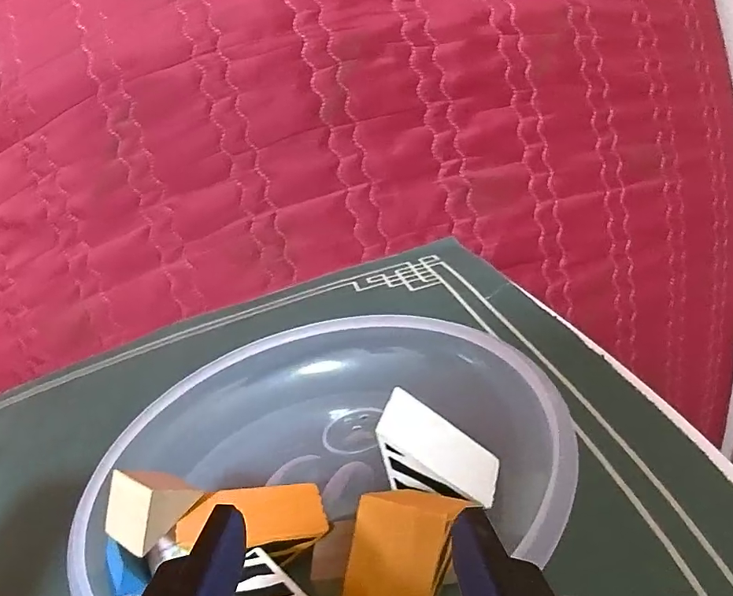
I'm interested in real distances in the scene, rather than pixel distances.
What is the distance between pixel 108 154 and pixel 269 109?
163 mm

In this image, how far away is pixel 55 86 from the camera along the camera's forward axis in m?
0.38

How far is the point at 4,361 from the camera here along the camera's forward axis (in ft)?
1.45

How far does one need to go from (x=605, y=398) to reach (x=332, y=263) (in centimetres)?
32.3

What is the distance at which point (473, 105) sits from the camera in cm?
46.6

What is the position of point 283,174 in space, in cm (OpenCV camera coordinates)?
(-7.8, -12.2, 46.0)

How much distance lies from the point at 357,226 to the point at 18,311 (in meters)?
0.38

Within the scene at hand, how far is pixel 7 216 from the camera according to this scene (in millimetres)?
408

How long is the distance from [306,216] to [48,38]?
1.111 ft

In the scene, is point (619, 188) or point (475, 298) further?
point (619, 188)

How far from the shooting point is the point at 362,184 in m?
0.48

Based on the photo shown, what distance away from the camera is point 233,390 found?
0.27 meters

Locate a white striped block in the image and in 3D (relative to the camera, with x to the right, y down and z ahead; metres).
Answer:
(435, 453), at (0.028, 0.060, 0.182)

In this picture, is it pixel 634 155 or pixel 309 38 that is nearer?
pixel 309 38

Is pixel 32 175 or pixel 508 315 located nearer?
pixel 508 315

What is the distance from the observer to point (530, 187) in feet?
1.64

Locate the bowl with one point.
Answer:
[501, 368]

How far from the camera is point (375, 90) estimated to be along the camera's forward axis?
44.6cm

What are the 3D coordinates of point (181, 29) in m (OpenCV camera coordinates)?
(-0.169, -0.266, 0.391)

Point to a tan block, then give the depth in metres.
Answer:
(143, 509), 0.148 metres
